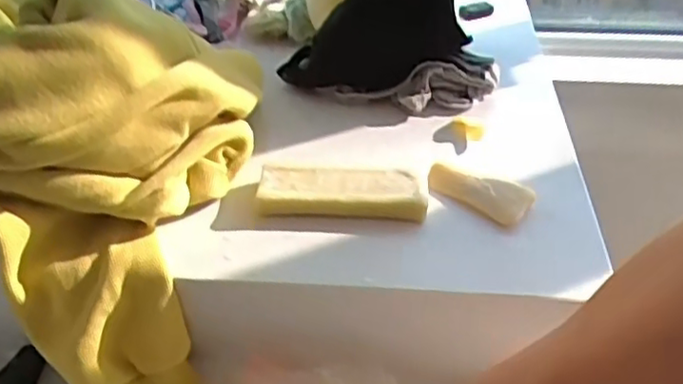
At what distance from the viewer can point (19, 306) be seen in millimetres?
462

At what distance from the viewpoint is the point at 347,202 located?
498mm

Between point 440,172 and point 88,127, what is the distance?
0.865 feet

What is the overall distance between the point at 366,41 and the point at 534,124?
572 millimetres

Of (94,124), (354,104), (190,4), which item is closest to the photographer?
(94,124)

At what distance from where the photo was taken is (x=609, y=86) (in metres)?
1.089

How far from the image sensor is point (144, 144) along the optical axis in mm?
478

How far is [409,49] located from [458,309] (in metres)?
0.270

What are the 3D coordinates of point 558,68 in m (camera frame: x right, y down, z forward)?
(0.351, -0.199, 1.069)

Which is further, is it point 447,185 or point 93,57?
point 447,185

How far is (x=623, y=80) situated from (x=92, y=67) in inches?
35.41

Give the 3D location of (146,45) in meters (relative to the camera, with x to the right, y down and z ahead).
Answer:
(-0.144, -0.109, 0.490)

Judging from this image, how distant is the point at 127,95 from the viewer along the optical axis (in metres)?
0.472

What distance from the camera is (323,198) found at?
0.506 metres

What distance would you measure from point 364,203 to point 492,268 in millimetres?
104

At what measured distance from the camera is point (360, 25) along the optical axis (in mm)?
631

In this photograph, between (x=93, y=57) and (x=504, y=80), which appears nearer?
(x=93, y=57)

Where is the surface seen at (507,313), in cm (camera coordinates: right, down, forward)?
(11.3, 8.2, 45.0)

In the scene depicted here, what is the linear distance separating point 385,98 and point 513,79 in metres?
0.139

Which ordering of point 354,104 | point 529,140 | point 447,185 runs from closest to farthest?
point 447,185 < point 354,104 < point 529,140

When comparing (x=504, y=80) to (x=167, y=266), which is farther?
(x=504, y=80)

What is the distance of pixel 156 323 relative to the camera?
468mm

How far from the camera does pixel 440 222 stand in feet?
1.644
